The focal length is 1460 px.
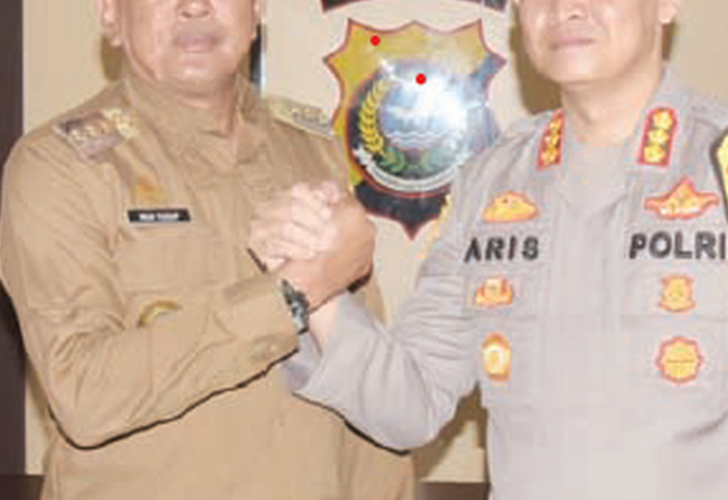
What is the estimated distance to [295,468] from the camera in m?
1.95

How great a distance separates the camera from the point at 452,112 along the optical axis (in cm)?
393

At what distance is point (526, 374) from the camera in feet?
5.45

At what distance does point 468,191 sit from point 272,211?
0.25 metres

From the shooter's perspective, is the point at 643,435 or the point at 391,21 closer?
the point at 643,435

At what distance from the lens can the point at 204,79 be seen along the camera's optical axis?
200 cm

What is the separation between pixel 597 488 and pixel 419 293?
0.37m

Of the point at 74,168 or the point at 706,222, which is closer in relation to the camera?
the point at 706,222

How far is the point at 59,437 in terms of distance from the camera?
195cm

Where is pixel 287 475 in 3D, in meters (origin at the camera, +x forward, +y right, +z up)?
(1.95, -0.10, -0.30)

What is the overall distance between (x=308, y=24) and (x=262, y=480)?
7.13 feet

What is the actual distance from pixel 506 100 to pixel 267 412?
2118mm

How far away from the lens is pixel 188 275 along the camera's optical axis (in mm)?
1969

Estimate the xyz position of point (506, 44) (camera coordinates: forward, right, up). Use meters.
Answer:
(3.89, 0.38, 0.55)

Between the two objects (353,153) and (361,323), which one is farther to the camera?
(353,153)

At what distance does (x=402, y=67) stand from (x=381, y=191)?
34 centimetres

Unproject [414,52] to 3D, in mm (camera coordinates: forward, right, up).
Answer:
(3908, 136, 532)

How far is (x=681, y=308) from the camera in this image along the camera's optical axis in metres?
1.58

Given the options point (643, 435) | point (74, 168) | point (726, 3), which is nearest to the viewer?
point (643, 435)

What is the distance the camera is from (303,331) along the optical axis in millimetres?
1789

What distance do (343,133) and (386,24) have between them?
0.31m

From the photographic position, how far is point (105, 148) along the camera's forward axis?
1951 millimetres

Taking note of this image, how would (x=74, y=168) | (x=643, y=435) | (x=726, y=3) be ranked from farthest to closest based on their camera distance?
(x=726, y=3), (x=74, y=168), (x=643, y=435)
